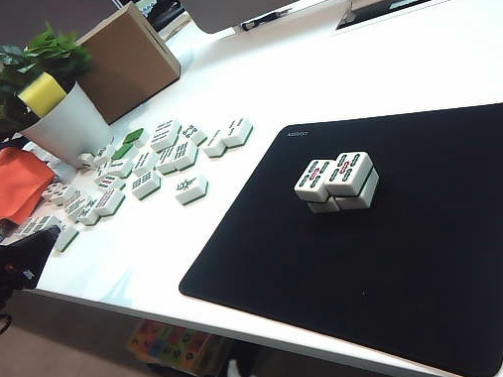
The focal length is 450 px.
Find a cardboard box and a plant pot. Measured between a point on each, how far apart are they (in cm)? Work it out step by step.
Cardboard box: pixel (135, 65), depth ≈ 105.0 cm
Plant pot: pixel (73, 130), depth ≈ 94.9 cm
Offset across the image ≈ 19.3 cm
Depth offset = 105.0 − 94.9 = 10.1 cm
Total distance = √(offset across the image² + depth offset²) = √(19.3² + 10.1²) = 21.8 cm
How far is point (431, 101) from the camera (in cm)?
53.4
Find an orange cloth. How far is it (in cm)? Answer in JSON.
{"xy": [7, 189], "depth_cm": 94.2}
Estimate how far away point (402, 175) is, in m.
0.473
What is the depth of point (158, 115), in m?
0.993
